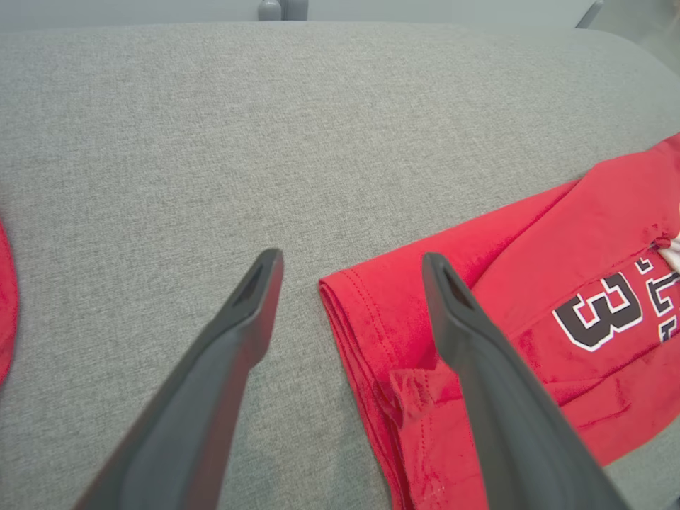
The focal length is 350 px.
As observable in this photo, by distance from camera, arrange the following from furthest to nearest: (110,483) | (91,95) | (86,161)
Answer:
1. (91,95)
2. (86,161)
3. (110,483)

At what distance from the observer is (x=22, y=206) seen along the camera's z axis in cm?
17.7

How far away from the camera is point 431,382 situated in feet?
0.546

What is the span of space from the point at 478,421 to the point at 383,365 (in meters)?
0.112

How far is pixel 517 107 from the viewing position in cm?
31.5

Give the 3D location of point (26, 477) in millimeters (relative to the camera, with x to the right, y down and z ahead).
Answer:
(-128, 91, 134)

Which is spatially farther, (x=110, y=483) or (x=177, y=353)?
(x=177, y=353)

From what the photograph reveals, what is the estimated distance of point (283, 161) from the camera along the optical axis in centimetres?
22.6

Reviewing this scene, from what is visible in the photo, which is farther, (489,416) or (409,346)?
(409,346)

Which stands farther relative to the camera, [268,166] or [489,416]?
[268,166]

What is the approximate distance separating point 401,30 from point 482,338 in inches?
14.59

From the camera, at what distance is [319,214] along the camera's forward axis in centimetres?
21.4

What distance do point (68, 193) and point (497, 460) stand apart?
23.0 cm

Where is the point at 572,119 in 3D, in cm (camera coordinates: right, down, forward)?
(22.5, -13.2, 32.7)

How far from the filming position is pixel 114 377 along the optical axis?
15.5 centimetres

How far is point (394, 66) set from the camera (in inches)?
12.06

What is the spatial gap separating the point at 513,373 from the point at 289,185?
17.9cm

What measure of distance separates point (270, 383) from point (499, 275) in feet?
0.480

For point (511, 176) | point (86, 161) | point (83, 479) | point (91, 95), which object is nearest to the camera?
point (83, 479)

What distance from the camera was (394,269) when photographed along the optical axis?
0.665 feet

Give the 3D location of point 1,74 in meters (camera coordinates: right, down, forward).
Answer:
(-0.233, -0.124, 0.217)

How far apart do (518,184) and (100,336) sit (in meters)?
0.287

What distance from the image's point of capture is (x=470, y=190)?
25.0 cm
